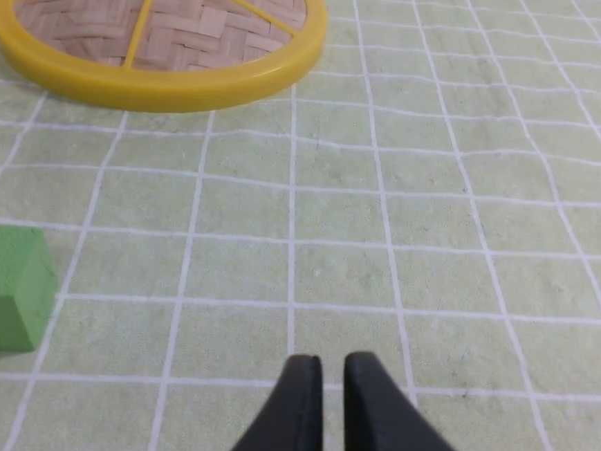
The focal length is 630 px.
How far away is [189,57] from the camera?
1.260 feet

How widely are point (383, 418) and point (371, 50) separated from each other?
40.4 centimetres

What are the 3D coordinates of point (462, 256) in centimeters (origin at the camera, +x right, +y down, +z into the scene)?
(8.0, 1.6, 31.0)

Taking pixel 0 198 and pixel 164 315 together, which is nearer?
pixel 164 315

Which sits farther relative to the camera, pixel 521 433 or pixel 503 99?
pixel 503 99

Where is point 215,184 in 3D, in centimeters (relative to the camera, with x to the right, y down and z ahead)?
(-4.5, -2.2, 33.2)

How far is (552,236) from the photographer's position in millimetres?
327

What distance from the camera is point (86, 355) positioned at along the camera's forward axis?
0.249 m

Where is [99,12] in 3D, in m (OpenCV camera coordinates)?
(-0.126, -0.134, 0.399)

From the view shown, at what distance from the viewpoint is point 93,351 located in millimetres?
251

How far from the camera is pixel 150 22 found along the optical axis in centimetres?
39.5

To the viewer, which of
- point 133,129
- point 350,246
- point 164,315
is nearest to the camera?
point 164,315

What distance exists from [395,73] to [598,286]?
0.678 ft

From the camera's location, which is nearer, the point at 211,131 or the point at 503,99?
the point at 211,131

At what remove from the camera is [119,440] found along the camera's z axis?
0.737ft

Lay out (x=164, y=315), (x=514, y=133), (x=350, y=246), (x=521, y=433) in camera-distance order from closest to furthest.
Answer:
(x=521, y=433), (x=164, y=315), (x=350, y=246), (x=514, y=133)

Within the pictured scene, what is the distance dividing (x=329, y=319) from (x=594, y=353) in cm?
11.6

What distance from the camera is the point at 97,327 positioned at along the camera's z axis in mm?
259

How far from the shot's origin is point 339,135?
1.235ft

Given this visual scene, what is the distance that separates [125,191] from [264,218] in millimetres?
72

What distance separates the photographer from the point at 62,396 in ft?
0.772

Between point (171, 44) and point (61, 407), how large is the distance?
236mm

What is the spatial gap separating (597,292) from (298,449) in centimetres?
26.0
